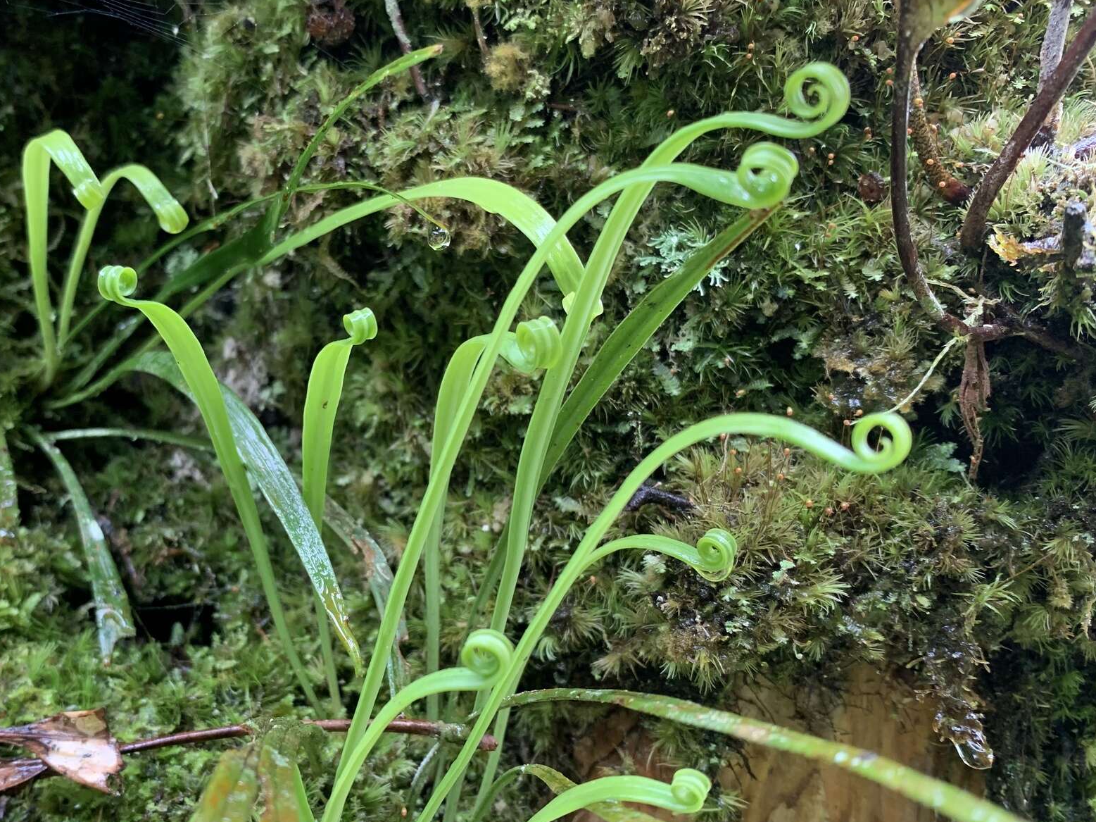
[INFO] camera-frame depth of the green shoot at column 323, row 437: 0.244 m
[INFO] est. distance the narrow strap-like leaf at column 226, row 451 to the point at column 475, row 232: 0.108 m
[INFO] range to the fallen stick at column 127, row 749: 0.263 m
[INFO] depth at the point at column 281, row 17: 0.324 m
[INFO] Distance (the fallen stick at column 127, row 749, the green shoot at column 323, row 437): 0.104 m
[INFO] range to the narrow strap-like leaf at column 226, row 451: 0.249 m
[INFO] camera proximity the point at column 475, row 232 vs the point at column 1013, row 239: The point at column 1013, row 239
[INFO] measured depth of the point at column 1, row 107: 0.360 m
